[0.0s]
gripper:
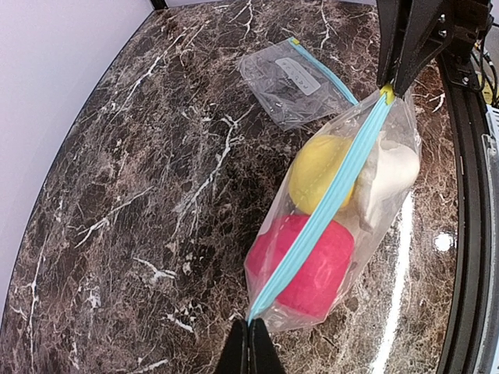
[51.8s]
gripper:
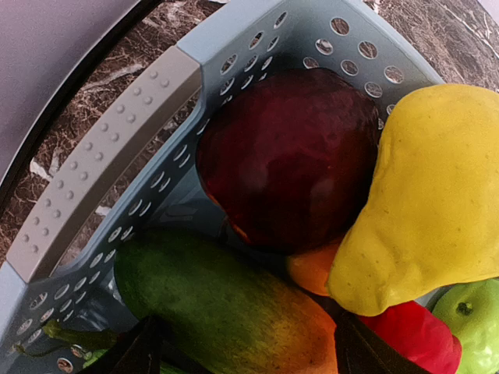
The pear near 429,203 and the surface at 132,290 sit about 11.1 centimeters from each other.
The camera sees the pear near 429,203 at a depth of 6.4 centimeters.
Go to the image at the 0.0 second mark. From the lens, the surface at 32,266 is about 37.0 centimeters away.
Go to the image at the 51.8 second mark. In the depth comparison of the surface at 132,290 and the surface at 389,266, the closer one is the surface at 389,266.
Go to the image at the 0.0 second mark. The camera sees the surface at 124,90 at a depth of 48.9 centimeters.
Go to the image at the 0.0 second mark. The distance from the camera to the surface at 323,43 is 42.5 centimeters.
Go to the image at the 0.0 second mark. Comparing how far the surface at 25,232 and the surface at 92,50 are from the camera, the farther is the surface at 92,50.
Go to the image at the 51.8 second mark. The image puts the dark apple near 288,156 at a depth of 8.1 centimeters.
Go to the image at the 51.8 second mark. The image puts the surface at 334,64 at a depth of 10.4 centimeters.
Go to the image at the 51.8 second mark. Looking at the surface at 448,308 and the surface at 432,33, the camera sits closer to the surface at 448,308.
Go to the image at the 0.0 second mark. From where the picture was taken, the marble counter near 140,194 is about 37.5 centimeters away.
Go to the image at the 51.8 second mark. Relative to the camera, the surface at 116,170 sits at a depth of 7.0 centimeters.
